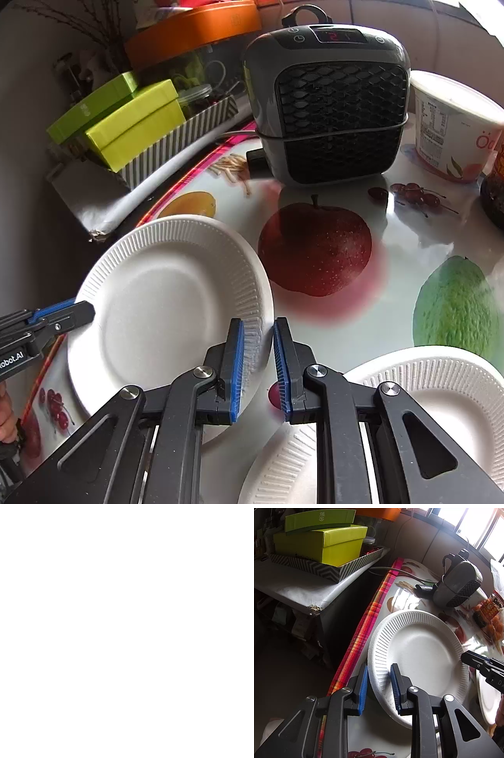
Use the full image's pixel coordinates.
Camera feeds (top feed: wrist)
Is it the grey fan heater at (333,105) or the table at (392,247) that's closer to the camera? The grey fan heater
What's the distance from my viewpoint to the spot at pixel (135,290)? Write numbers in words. Seven inches
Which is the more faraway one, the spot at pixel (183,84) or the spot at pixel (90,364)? The spot at pixel (183,84)
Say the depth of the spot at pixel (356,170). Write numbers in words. Seven inches
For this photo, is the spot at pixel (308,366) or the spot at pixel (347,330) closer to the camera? The spot at pixel (308,366)
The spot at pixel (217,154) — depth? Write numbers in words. Eleven inches
